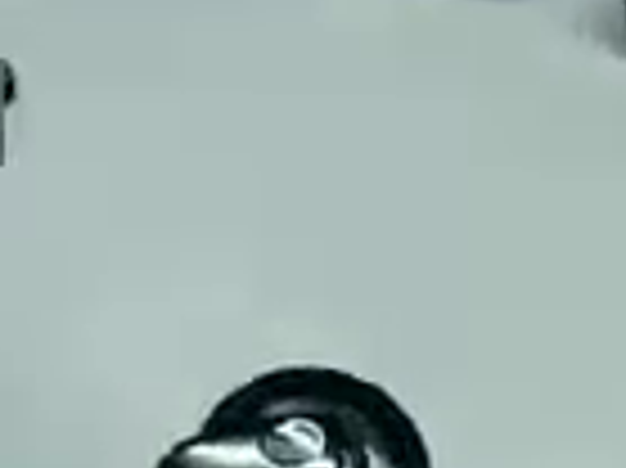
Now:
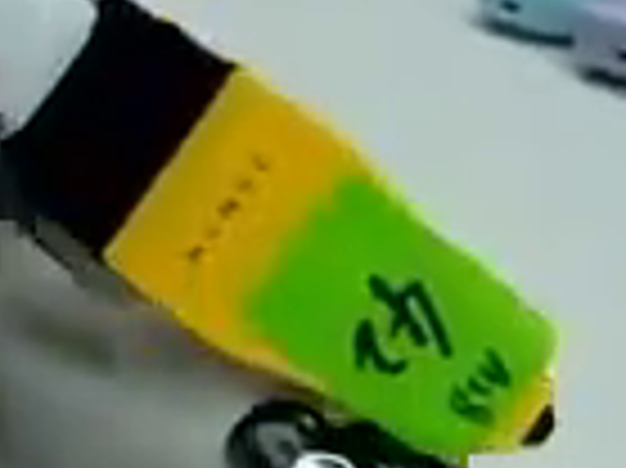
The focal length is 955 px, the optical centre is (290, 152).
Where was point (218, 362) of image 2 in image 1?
hidden
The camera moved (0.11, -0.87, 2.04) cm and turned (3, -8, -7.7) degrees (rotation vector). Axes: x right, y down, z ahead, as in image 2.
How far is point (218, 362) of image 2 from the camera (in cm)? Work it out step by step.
Same point in image 1: hidden, so can't triangulate
Estimated depth ~ 18.6 cm
